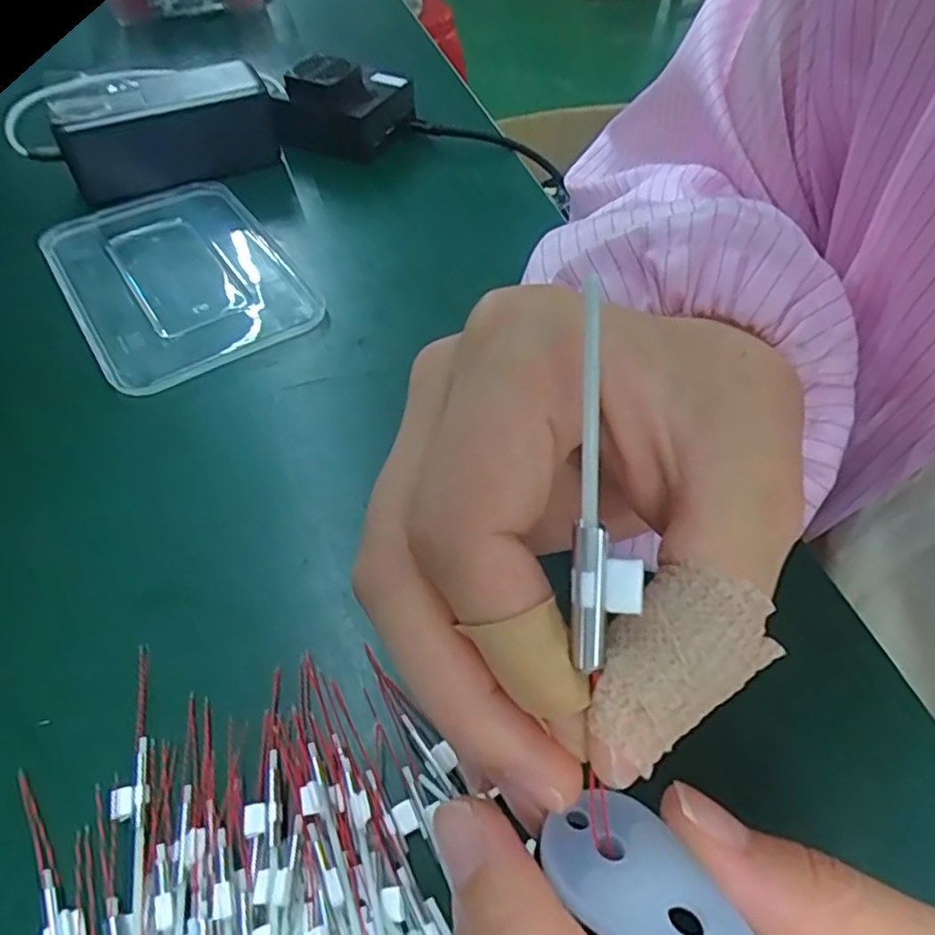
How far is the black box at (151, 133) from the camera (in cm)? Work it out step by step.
Endpoints: (61, 154), (271, 104)
Physical size ≈ 14.4 cm
Apparent size = √((271 − 61)² + (154 − 104)²) = 216 px
Focal length ≈ 670 px
Depth = focal length × physical size / apparent size = 670 × 14.4 / 216 = 44.7 cm
